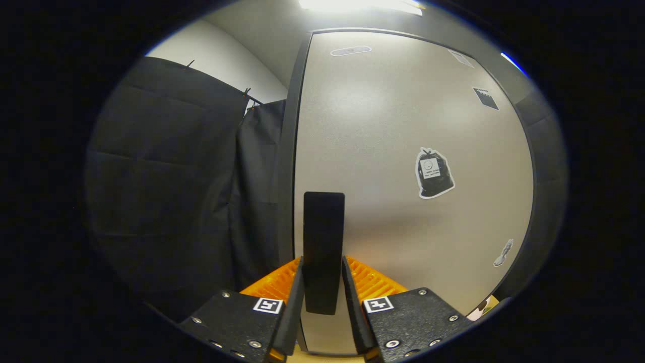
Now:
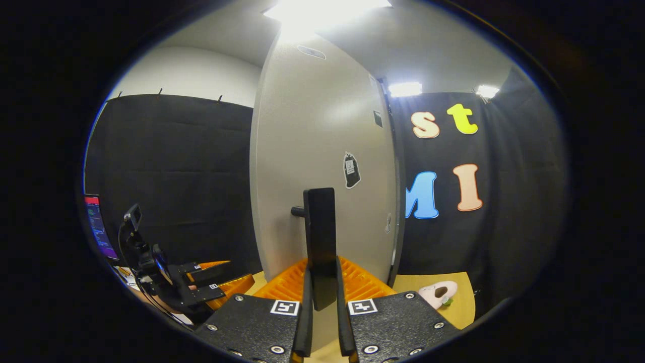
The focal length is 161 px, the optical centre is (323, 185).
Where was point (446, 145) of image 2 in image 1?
hidden
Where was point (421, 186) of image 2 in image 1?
hidden
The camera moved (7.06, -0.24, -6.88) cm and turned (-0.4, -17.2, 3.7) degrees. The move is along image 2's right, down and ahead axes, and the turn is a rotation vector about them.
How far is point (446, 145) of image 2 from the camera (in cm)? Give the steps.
In image 1: hidden, so can't triangulate
Estimated depth ~ 71.5 cm
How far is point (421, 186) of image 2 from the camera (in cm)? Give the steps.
In image 1: hidden, so can't triangulate
Estimated depth ~ 77.2 cm
